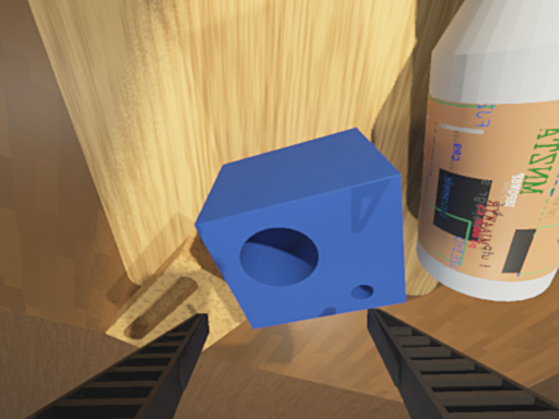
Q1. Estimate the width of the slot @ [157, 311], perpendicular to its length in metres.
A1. 0.02 m

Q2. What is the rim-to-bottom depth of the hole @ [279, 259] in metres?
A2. 0.03 m

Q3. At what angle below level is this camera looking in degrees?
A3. 58°

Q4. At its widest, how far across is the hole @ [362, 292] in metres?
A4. 0.01 m

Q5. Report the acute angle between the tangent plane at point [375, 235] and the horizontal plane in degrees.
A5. 0°

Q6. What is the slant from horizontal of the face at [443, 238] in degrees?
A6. 65°

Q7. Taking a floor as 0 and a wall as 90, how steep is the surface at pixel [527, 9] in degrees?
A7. 51°

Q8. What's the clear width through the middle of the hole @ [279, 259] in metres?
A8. 0.04 m

